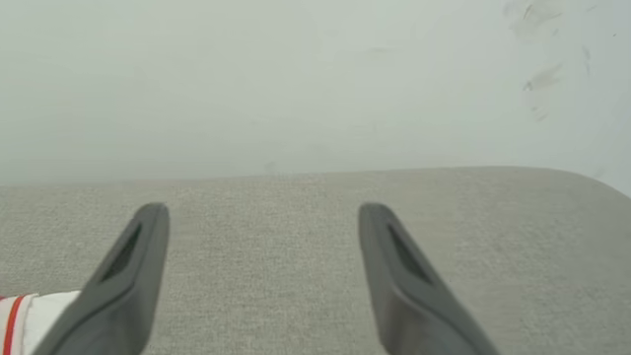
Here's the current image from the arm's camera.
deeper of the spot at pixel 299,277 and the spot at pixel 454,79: spot at pixel 454,79
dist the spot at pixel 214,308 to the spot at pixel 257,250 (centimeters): 6.4
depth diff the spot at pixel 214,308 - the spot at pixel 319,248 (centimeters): -6.0
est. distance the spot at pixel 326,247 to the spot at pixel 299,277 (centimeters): 4.0
